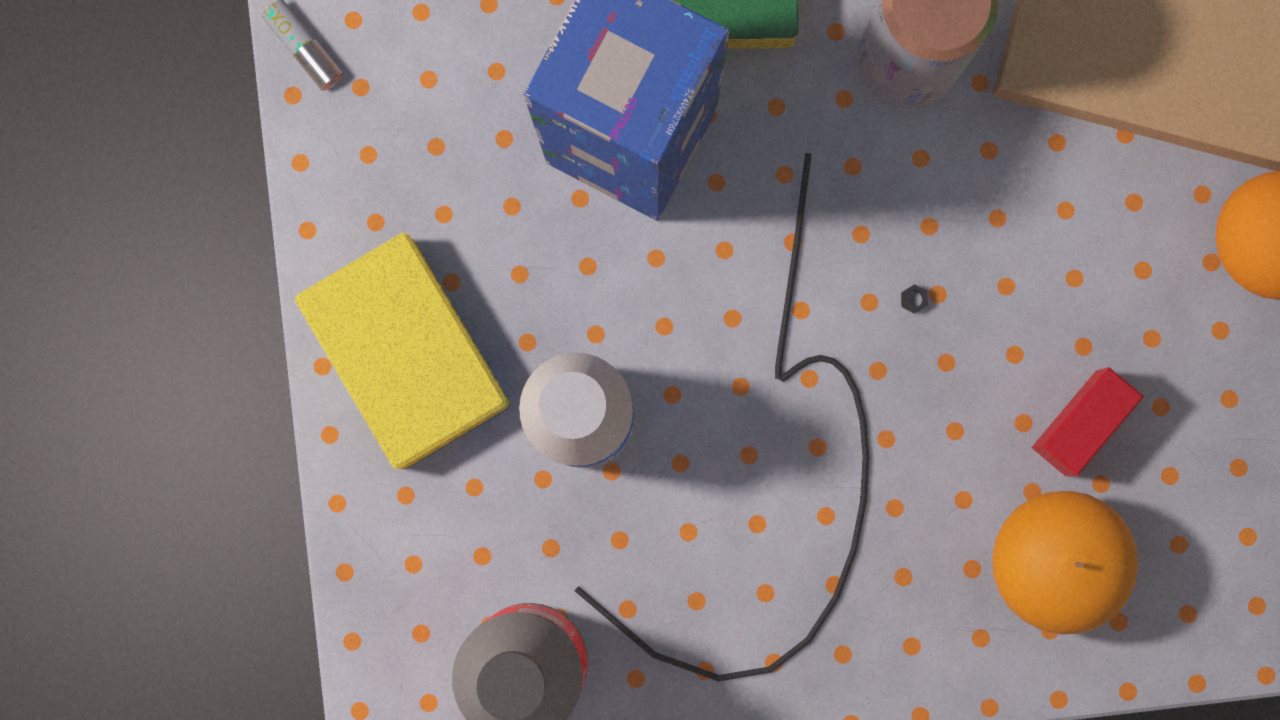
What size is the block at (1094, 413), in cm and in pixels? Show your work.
Actual size ≈ 5.5 cm
Opposite edges: (1052, 464), (1123, 379)
Apparent size = √((1123 - 1052)² + (464 - 379)²) = 111 px
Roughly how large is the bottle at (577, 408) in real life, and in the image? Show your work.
Actual size ≈ 5.2 cm
Opposite edges: (577, 353), (577, 466)
Apparent size = 466 - 353 = 113 px
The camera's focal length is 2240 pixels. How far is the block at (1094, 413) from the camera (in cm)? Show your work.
Distance = focal length · actual size / apparent size = 2240 · 5.5 / 111 = 111.0 cm
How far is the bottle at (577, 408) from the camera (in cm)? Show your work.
Distance = focal length · actual size / apparent size = 2240 · 5.2 / 113 = 103.1 cm
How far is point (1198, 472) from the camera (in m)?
1.138
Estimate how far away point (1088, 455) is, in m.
1.103
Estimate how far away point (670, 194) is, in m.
1.132
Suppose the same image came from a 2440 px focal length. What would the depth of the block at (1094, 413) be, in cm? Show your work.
Distance = focal length · actual size / apparent size = 2440 · 5.5 / 111 = 120.9 cm
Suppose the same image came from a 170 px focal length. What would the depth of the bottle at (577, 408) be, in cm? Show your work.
Distance = focal length · actual size / apparent size = 170 · 5.2 / 113 = 7.8 cm
